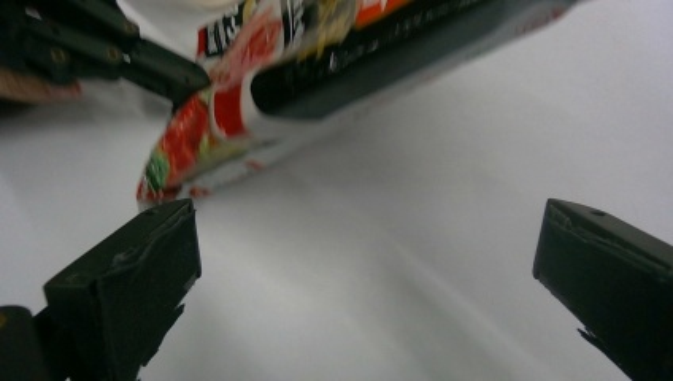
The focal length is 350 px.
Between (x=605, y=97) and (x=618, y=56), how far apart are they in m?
0.036

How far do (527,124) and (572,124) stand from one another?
0.022 m

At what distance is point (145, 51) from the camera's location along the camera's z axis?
182 millimetres

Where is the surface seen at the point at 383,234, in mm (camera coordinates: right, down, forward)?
(22, 19, 155)

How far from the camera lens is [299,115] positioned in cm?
11.4

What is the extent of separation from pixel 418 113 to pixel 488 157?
0.146 ft

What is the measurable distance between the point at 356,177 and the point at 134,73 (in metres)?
0.130

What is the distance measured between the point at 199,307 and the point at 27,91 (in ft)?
0.462

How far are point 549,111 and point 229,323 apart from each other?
0.622 feet

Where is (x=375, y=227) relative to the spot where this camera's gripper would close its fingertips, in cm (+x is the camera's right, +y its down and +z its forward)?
(0.9, 0.8, 4.5)

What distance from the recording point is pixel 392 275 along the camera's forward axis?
0.479 feet

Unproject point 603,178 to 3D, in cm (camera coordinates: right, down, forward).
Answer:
(12.5, -0.6, 15.8)

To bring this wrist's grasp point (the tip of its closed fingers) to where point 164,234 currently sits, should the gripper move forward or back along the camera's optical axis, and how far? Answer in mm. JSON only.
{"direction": "back", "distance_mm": 39}

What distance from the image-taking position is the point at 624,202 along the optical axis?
0.497 feet

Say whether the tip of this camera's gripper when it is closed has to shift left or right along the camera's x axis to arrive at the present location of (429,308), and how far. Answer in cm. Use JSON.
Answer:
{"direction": "right", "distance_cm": 2.9}

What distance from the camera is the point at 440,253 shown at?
14.9 cm

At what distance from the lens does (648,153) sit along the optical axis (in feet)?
0.532

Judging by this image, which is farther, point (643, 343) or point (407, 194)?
point (407, 194)

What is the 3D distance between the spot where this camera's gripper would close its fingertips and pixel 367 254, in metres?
0.044

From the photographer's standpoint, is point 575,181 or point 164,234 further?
point 575,181

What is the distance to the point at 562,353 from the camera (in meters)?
0.126

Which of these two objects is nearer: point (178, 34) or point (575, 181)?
point (575, 181)

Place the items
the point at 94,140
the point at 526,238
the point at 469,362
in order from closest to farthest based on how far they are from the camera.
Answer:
1. the point at 469,362
2. the point at 526,238
3. the point at 94,140

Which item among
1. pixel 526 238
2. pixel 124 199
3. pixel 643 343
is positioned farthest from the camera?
pixel 124 199

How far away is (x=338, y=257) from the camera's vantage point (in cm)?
15.2

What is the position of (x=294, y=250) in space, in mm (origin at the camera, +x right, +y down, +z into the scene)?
(-18, 26, 156)

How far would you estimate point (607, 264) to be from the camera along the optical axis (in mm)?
67
